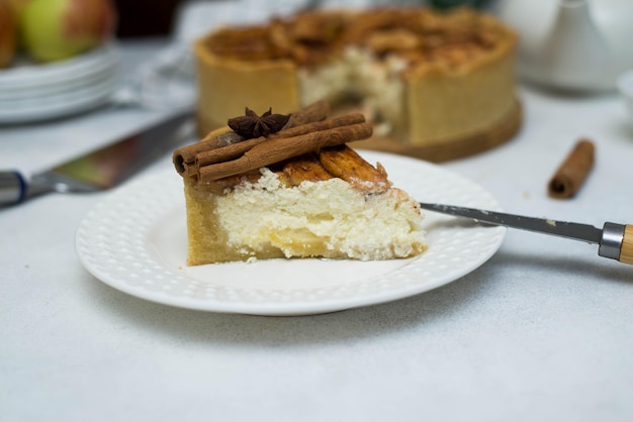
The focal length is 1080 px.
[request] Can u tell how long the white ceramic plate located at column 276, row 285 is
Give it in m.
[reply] Looks like 0.203 m.
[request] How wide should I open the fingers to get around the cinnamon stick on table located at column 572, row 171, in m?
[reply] Roughly 0.016 m.
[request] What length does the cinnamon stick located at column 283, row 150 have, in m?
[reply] It's 0.089 m long.
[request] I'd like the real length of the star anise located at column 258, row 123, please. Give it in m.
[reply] Best guess, 0.031 m.
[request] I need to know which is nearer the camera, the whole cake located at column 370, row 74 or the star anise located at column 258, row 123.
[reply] The star anise is nearer the lens.
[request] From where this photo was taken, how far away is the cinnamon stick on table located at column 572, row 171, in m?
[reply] 0.633 m or so.
